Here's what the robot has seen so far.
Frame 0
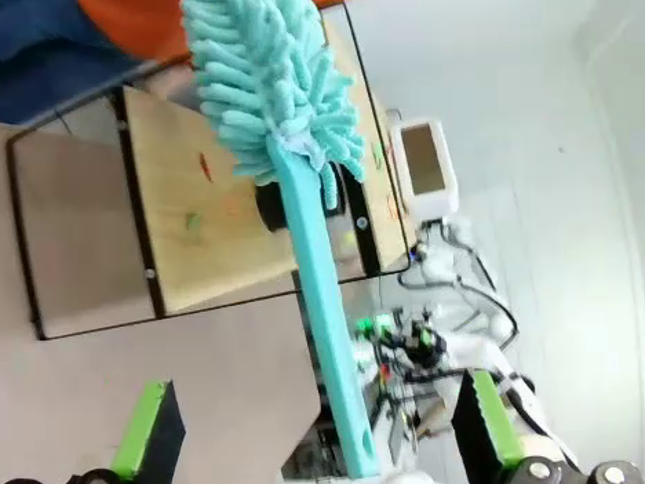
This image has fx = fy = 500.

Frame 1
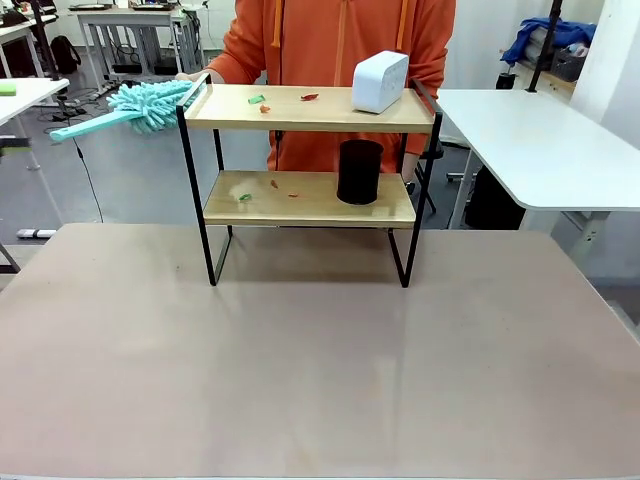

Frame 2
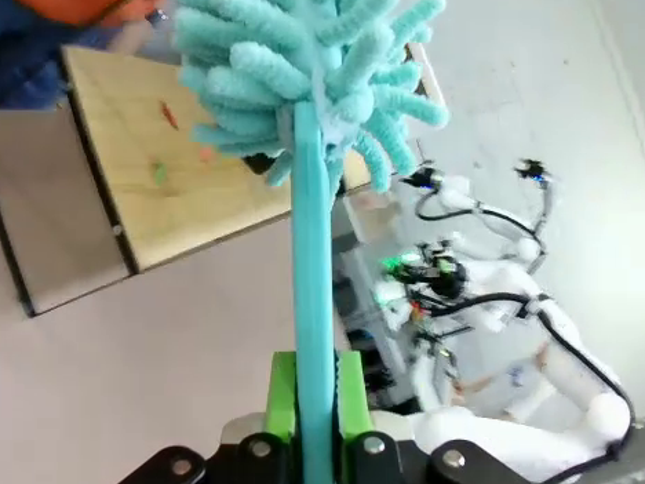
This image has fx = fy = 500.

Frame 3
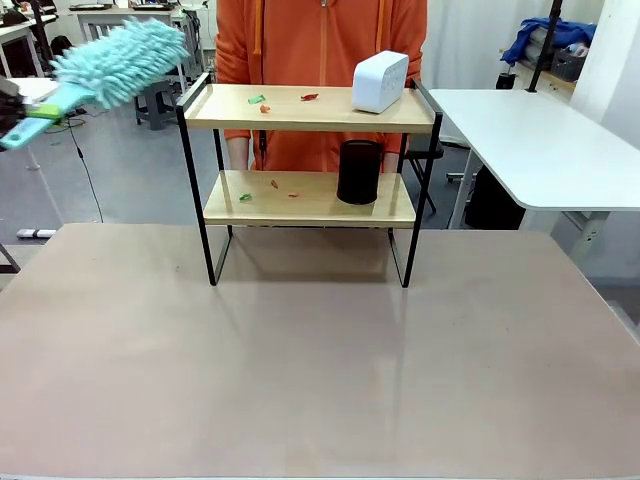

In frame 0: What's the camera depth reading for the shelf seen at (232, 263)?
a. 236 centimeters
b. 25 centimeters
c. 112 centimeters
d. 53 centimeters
d
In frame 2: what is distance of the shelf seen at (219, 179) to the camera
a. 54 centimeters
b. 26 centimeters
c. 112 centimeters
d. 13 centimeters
a
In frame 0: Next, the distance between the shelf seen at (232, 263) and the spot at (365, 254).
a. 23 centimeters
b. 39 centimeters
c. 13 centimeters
a
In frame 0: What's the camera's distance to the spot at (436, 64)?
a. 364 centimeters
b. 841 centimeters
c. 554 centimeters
a
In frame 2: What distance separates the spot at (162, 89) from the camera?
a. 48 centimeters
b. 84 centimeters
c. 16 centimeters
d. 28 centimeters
a
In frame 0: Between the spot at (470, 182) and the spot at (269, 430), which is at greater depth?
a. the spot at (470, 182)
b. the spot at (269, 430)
a
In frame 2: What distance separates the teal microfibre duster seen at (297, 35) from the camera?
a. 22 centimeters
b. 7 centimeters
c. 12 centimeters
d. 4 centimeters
c
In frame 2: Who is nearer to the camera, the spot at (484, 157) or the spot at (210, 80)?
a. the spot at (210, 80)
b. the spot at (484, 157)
a
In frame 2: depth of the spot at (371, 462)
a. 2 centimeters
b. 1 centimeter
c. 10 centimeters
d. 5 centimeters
c
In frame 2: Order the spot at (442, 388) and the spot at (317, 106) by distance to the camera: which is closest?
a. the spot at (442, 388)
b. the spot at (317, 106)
b
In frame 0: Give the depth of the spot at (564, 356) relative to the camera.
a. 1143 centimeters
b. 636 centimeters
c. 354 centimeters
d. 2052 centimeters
c
